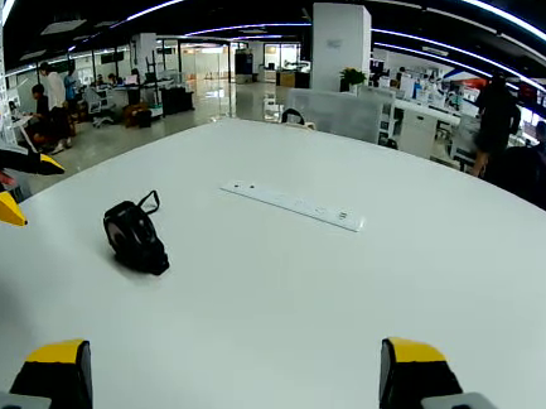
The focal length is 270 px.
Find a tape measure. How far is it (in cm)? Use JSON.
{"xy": [134, 236], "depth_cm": 32.7}
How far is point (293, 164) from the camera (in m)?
0.68
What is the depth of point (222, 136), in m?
0.92
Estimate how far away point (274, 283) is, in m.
0.34
